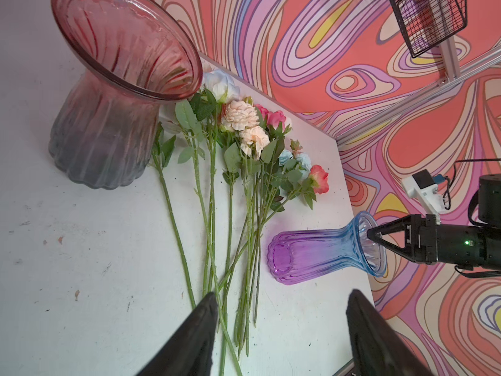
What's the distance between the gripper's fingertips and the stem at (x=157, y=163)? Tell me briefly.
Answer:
Approximately 0.337 m.
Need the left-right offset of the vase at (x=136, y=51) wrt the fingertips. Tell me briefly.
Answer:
0.127 m left, more or less.
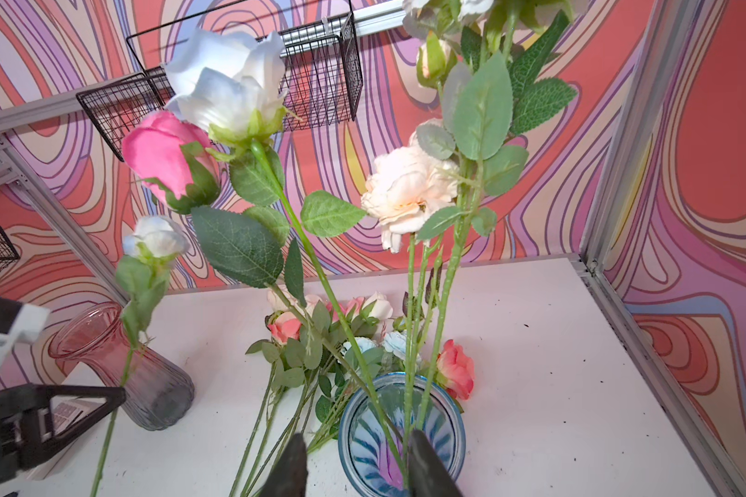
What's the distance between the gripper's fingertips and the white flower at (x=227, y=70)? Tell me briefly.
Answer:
Approximately 0.191 m.
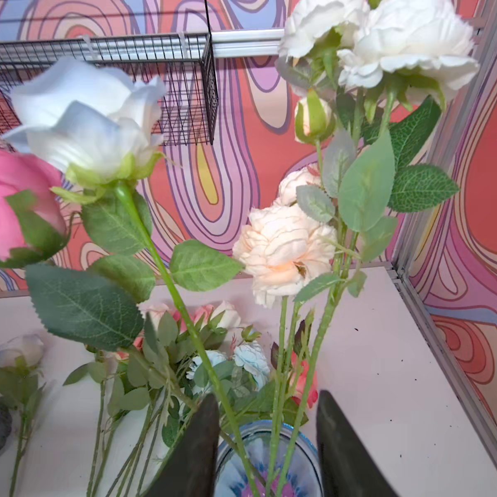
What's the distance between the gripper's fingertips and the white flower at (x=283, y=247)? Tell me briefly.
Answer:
Approximately 0.092 m.
